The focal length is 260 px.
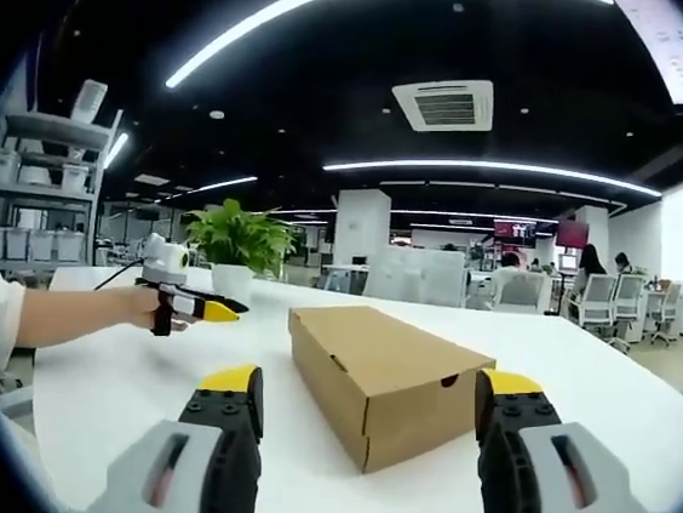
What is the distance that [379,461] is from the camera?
0.168 metres

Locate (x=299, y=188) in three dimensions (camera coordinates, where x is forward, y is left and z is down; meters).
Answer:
(5.319, 0.908, -1.458)

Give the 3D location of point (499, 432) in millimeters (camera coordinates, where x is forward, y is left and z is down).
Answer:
(54, -48, 55)

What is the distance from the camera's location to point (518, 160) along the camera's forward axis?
2971 millimetres

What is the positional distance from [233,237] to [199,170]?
16.020ft

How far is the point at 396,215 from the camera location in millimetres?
5178

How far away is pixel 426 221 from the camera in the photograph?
492.8 cm

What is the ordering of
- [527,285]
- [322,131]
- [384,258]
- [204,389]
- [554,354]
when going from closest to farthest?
[204,389] < [554,354] < [384,258] < [527,285] < [322,131]

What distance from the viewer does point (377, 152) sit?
11.978 ft

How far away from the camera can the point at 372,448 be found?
16.2 cm

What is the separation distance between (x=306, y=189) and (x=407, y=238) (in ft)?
7.777

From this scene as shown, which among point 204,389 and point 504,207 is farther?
point 504,207

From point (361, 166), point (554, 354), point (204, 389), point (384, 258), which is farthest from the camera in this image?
point (361, 166)

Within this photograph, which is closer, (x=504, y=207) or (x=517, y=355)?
(x=517, y=355)

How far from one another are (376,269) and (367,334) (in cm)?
90.3

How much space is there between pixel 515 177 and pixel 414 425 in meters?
4.912

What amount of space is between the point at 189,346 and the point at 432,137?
11.413 ft

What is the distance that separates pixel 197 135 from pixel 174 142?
58.8 centimetres

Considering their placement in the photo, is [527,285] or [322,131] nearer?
[527,285]

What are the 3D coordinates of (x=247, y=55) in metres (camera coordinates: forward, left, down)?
(1.750, 0.941, -1.922)

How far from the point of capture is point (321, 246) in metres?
5.063

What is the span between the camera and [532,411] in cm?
5.6

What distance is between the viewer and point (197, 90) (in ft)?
7.156
